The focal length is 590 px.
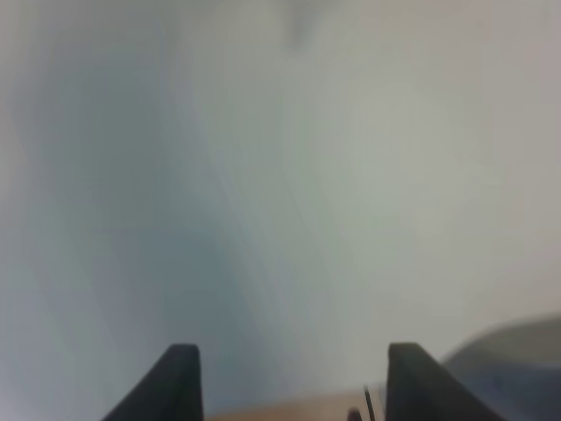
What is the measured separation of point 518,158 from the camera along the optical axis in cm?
25.3

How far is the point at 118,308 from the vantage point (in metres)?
0.299

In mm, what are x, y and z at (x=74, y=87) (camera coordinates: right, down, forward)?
(-86, -51, 246)

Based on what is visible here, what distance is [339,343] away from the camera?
1.001 feet

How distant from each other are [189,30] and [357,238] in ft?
0.388

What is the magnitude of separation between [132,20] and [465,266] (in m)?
0.184

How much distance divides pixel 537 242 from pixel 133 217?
0.186m

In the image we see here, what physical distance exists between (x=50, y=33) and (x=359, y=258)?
0.166 metres

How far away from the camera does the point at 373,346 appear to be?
0.305 m

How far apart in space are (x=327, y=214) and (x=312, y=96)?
0.185 feet

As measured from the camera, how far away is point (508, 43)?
232 mm

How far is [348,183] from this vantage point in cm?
26.2

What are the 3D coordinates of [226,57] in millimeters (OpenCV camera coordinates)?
(-22, -62, 238)

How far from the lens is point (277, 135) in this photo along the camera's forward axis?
0.252 metres

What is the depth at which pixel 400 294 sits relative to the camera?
0.289m

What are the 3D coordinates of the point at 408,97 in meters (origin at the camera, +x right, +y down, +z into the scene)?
(0.053, -0.047, 0.243)

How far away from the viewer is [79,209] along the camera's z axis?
273 millimetres

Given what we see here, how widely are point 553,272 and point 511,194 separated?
1.91 inches
